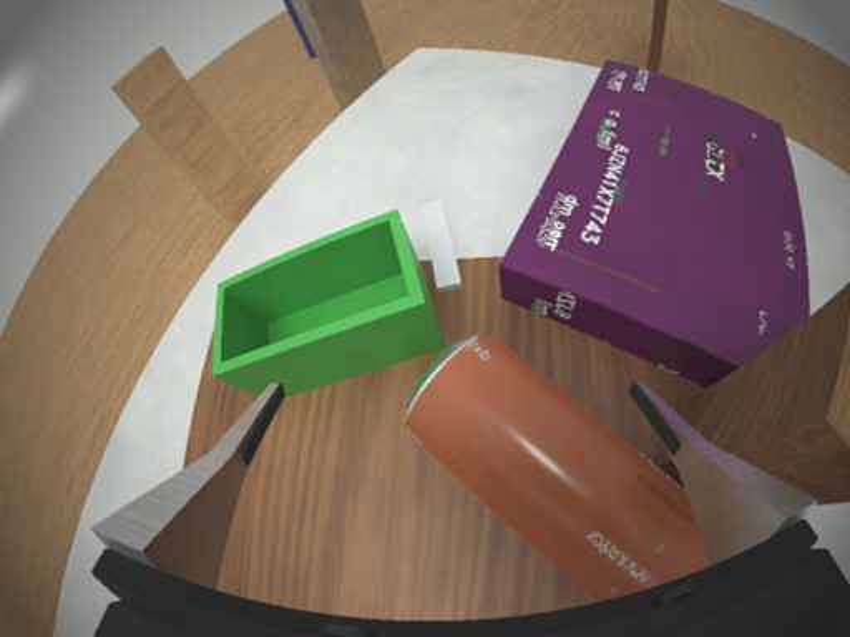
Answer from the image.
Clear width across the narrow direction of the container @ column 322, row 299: 4.4 cm
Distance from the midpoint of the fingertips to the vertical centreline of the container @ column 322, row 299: 9.7 cm
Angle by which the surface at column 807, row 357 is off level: 90 deg
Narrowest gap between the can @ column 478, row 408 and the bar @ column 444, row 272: 4.7 cm
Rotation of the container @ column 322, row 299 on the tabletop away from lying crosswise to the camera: 14 deg
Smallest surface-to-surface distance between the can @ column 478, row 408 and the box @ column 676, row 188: 3.1 cm
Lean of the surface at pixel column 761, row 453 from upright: 0 deg
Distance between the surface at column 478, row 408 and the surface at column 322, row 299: 12.6 cm
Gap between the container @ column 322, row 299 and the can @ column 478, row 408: 2.0 cm
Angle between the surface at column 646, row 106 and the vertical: 90 deg
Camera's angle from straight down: 29 deg
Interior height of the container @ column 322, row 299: 4.4 cm
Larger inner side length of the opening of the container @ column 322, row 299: 9.6 cm
